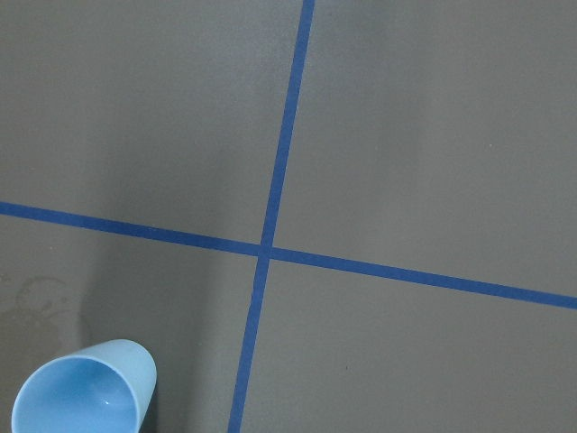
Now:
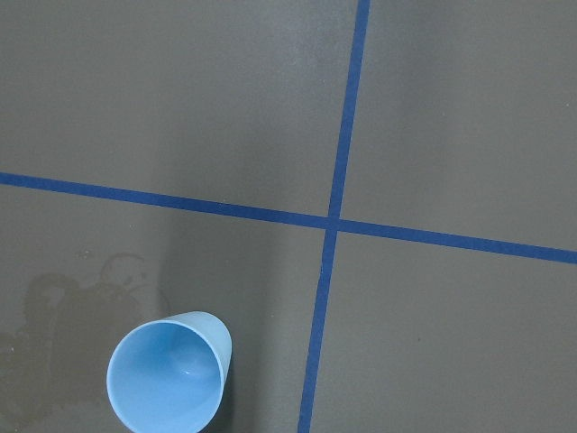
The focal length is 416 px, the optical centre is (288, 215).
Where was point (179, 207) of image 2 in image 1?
[106, 229]
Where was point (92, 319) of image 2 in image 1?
[5, 347]
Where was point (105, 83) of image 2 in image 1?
[31, 95]
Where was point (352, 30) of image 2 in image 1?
[291, 59]
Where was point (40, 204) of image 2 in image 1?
out of view
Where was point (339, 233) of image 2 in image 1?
[271, 261]
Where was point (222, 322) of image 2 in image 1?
[147, 351]
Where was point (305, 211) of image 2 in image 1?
[237, 238]
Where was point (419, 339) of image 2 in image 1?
[346, 367]
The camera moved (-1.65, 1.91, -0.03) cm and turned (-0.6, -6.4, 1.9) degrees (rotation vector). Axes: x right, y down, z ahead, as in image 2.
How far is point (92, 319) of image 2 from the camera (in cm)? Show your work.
Match in image 1: (5, 347)
Lens distortion: small
Without the rotation = (5, 347) rotated by (0.6, 6.4, -1.9) degrees = (73, 342)
Parallax in y = 342 - 319 = 23 px
Pixels from centre = 342 - 215 = 127 px
Depth = (focal length × move down - pixels from centre × move ahead) / parallax = (416 × 1.91 - 127 × (-0.03)) / 23 = (794.56 - (-3.81)) / 23 = 798.37 / 23 = 34.7 cm
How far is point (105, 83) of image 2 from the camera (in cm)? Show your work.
Match in image 1: (31, 95)
Lens distortion: small
Without the rotation = (31, 95) rotated by (0.6, 6.4, -1.9) degrees = (87, 105)
Parallax in y = 105 - 83 = 22 px
Pixels from centre = 105 - 215 = -110 px
Depth = (focal length × move down - pixels from centre × move ahead) / parallax = (416 × 1.91 - (-110) × (-0.03)) / 22 = (794.56 - 3.3) / 22 = 791.26 / 22 = 36.0 cm
